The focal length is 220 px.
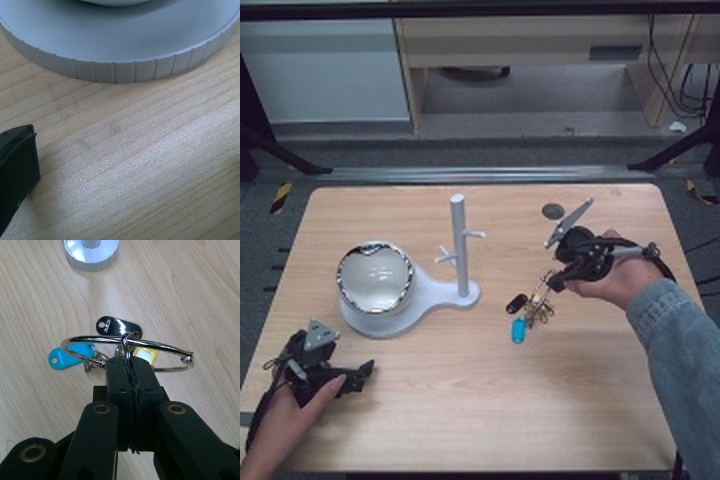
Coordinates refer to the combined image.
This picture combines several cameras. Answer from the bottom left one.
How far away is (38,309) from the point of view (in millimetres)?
222

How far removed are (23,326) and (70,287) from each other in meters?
0.06

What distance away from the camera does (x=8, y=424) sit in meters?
0.20

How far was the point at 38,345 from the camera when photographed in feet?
0.70

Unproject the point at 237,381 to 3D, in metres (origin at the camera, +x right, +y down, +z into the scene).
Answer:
(0.115, 0.021, 0.221)

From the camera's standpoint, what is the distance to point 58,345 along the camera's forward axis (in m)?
0.22

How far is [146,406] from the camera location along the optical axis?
0.08 m

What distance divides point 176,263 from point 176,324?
69mm

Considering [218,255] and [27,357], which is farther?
[218,255]

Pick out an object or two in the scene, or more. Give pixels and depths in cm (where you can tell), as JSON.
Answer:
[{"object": "key ring", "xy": [127, 347]}, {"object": "yellow tag", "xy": [143, 354]}, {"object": "black tag", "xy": [118, 326], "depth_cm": 22.0}, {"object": "blue tag", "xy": [67, 357]}]

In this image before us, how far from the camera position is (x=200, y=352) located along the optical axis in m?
0.22

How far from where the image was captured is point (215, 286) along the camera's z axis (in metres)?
0.24

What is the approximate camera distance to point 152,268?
0.24m

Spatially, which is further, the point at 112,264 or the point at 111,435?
the point at 112,264

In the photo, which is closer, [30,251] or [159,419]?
[159,419]

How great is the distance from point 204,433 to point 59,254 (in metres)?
0.24

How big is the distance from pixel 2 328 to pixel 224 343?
22.7 cm

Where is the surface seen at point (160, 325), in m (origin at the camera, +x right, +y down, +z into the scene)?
(0.041, -0.035, 0.226)
